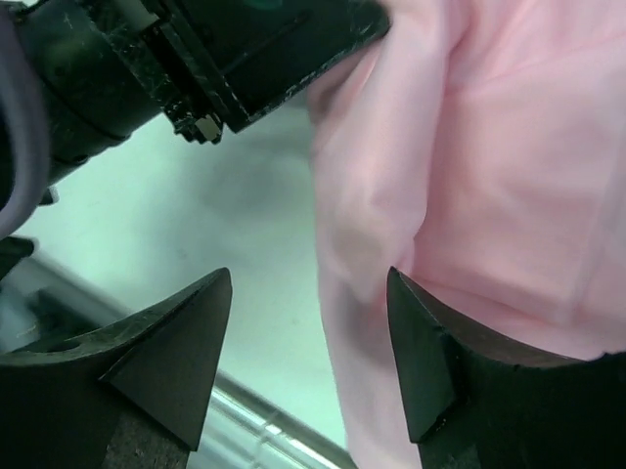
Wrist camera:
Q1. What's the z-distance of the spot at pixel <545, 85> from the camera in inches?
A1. 7.0 inches

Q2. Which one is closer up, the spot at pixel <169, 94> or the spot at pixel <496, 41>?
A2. the spot at pixel <169, 94>

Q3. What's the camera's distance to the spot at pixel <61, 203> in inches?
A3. 14.6 inches

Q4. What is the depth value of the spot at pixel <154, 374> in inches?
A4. 3.3 inches

